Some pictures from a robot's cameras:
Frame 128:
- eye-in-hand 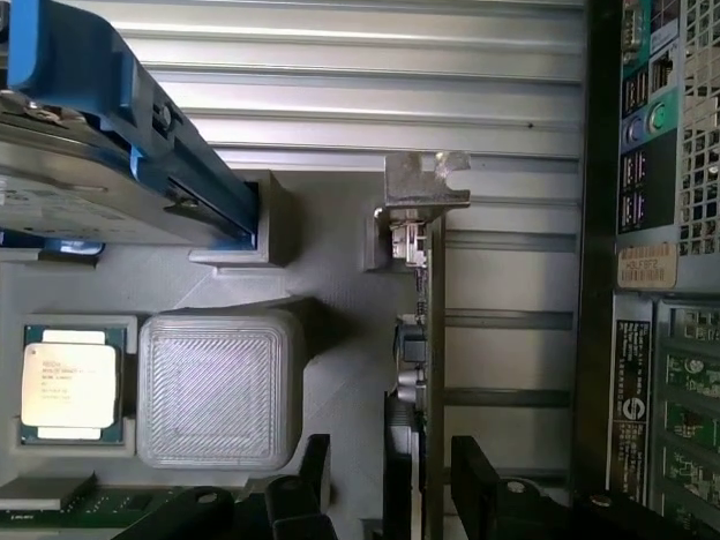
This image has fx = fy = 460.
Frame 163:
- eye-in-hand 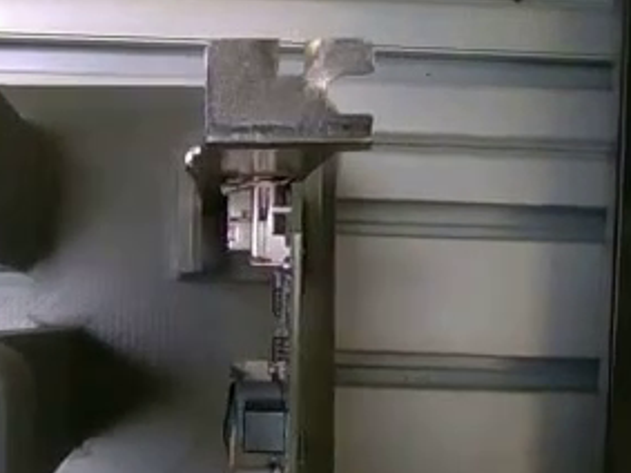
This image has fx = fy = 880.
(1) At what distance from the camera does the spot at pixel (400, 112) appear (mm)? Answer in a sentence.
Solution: The depth is 232 mm.
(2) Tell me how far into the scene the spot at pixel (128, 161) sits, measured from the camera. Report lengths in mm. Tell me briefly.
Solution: 215 mm or so.
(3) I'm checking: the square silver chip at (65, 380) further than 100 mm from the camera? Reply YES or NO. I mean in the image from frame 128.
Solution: YES.
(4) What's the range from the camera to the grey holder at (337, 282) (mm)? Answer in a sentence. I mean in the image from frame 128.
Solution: That's 218 mm.
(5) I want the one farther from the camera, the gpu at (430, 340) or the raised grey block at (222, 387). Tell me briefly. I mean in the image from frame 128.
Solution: Looks like the gpu.
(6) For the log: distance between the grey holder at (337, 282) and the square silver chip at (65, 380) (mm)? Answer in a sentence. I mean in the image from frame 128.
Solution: They're about 129 mm apart.
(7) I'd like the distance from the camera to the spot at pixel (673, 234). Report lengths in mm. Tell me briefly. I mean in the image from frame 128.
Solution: Close to 171 mm.
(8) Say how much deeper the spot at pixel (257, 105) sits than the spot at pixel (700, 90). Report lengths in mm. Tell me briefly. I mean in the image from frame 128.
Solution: 68 mm behind.
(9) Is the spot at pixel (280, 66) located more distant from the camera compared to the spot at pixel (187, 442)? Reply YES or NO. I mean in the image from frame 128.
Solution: YES.
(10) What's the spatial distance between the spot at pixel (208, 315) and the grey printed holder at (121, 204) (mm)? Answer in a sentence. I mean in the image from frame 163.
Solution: I get 35 mm.
